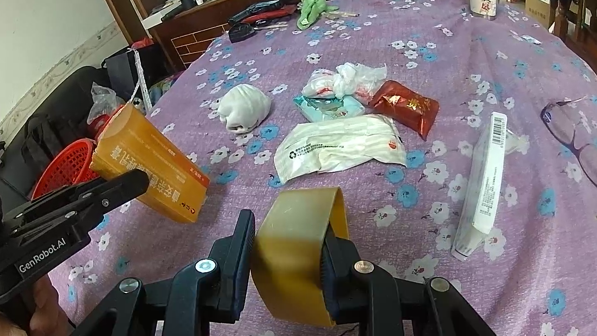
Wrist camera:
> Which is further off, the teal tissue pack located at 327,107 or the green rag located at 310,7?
The green rag
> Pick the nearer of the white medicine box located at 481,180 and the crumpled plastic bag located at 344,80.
The white medicine box
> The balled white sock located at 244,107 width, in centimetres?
Approx. 6 centimetres
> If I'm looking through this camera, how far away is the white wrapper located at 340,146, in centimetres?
Approx. 22 centimetres
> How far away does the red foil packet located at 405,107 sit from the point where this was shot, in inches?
Approx. 9 inches
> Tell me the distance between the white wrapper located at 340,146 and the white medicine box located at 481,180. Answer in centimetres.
Approx. 13 centimetres
